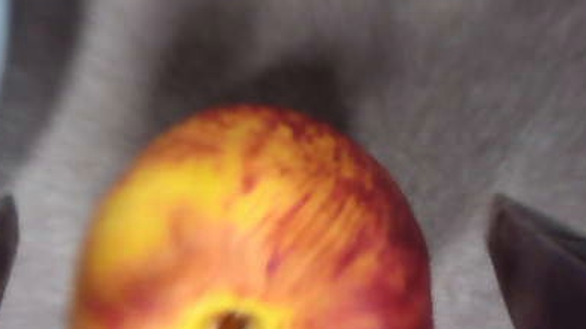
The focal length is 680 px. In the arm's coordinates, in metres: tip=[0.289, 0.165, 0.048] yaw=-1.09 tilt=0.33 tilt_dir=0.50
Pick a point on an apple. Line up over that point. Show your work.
Apple: pixel (252, 273)
Going straight down, the gripper lands at: (256, 213)
Offset right in the image ≈ 0.000 m
Offset up in the image ≈ -0.004 m
Image right, in the arm's axes = (cos(yaw), sin(yaw)) = (cos(-1.09), sin(-1.09)) = (0.462, -0.887)
Image up, in the arm's axes = (-sin(yaw), cos(yaw)) = (0.887, 0.462)
Move = offset right * image right + offset up * image up = 0.000 * (0.462, -0.887) + (-0.004) * (0.887, 0.462) = (-0.004, -0.002) m
Goal = tip + move = (0.289, 0.165) + (-0.004, -0.002) = (0.285, 0.163) m
Length of the move = sqrt((-0.004)^2 + (-0.002)^2) = 0.004 m
Lined up before the move (within 0.02 m)? 0.004 < 0.02, so yes
